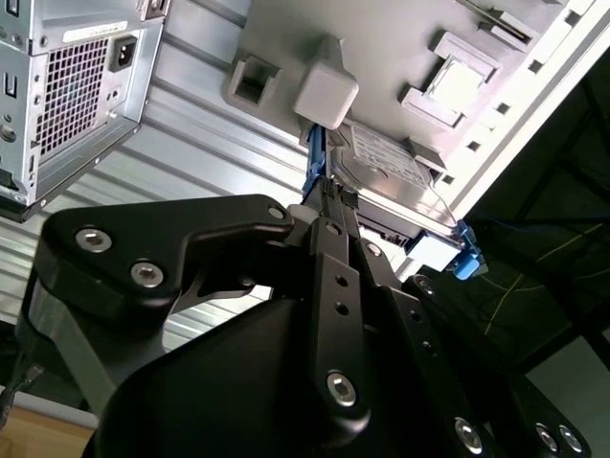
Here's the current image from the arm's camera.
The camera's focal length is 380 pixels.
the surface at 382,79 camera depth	32 cm
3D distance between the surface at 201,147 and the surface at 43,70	19 cm
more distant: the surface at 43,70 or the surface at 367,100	the surface at 367,100
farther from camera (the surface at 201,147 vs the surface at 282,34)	the surface at 201,147
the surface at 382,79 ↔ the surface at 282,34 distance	9 cm
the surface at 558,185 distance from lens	124 cm
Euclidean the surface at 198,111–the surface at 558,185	129 cm
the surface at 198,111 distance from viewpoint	35 cm
